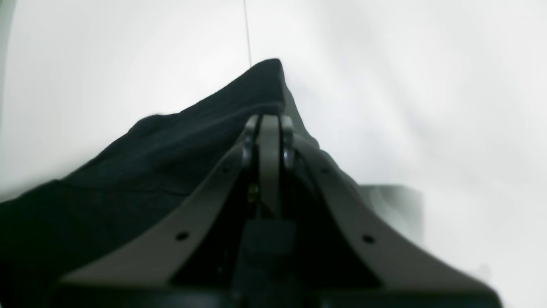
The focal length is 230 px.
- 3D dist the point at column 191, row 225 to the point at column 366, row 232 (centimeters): 4.6
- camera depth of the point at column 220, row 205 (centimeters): 7.0
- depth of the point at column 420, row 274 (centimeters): 4.8
